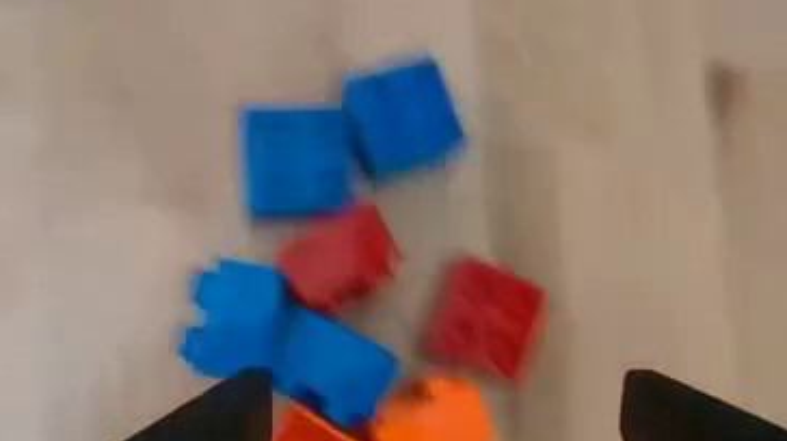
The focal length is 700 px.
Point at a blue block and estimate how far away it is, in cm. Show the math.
Pixel: (398, 100)
Endpoints: (354, 131), (453, 106)
Apparent size = √((453 - 354)² + (131 - 106)²) = 102 px
True size ≈ 3.5 cm
Distance from the camera = focal length · true size / apparent size = 700 · 3.5 / 102 = 24.0 cm
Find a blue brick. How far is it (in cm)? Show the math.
Pixel: (336, 370)
Endpoints: (283, 347), (382, 396)
Apparent size = √((382 - 283)² + (396 - 347)²) = 110 px
True size ≈ 3.4 cm
Distance from the camera = focal length · true size / apparent size = 700 · 3.4 / 110 = 21.6 cm
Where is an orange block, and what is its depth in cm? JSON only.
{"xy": [431, 431], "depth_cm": 21.7}
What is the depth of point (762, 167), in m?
0.284
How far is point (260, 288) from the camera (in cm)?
20.4
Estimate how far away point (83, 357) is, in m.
0.215
